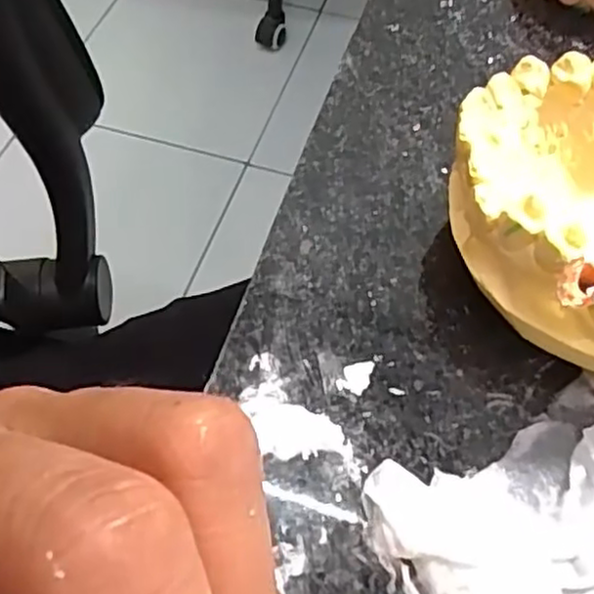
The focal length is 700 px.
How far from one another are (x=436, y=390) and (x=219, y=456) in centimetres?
6.0

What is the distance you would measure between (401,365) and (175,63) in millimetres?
1567

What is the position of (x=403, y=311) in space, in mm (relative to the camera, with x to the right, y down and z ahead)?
(22, 2, 144)

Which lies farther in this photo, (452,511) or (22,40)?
(22,40)

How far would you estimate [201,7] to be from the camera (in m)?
1.439

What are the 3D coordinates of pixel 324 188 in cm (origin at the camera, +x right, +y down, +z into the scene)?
(0.6, -2.5, 15.9)

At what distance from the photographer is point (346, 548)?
0.123 metres

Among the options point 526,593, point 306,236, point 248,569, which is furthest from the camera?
point 306,236

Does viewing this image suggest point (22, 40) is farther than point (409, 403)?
Yes

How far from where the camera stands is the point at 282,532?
125mm

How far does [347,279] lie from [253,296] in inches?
0.78

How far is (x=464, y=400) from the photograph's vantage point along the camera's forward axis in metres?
0.135

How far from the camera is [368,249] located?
0.151 metres

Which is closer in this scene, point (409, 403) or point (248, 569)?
point (248, 569)

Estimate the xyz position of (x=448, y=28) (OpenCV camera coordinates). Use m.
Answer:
(0.041, -0.073, 0.183)

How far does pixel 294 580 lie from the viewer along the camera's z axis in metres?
0.121

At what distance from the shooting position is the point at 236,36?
4.806 feet

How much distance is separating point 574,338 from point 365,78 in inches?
3.44

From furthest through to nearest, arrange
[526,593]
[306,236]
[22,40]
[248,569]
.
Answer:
[22,40] > [306,236] > [526,593] > [248,569]

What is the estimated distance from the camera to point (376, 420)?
13.3cm

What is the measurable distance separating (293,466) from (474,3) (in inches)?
5.31

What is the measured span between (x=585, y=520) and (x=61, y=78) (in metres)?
0.354

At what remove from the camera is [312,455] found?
13.1cm
